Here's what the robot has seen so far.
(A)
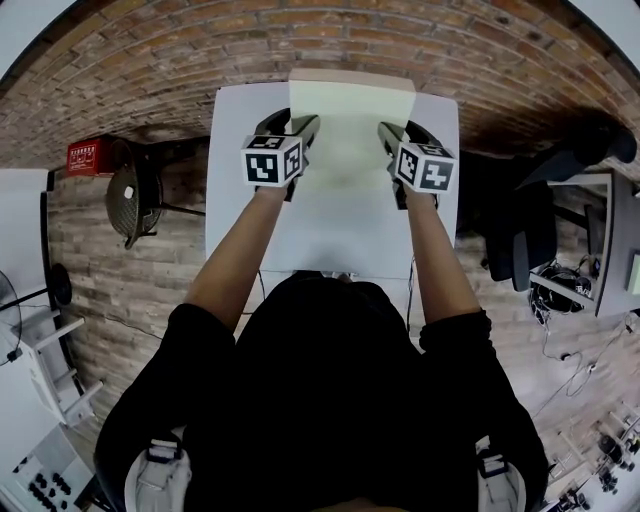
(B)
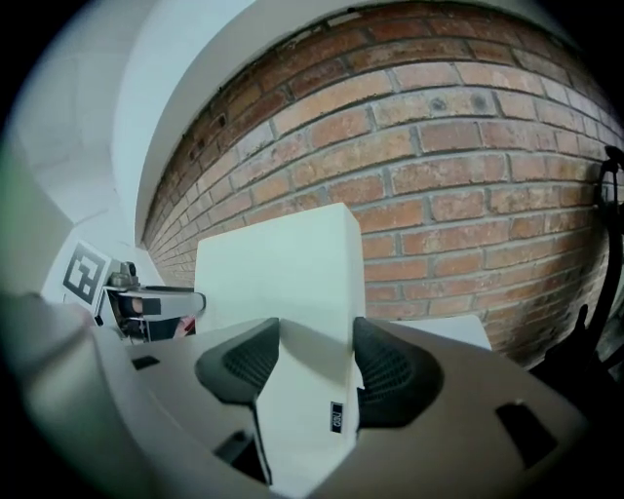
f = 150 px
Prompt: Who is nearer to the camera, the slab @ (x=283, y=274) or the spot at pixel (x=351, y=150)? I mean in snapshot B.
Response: The slab @ (x=283, y=274)

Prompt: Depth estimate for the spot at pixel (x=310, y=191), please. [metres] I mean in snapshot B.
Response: 0.288 m

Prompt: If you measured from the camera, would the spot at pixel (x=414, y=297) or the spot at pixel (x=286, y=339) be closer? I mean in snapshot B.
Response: The spot at pixel (x=286, y=339)

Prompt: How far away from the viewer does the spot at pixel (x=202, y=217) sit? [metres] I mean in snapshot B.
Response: 0.478 m

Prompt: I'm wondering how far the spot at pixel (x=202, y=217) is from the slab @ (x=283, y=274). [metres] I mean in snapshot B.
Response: 0.565 m

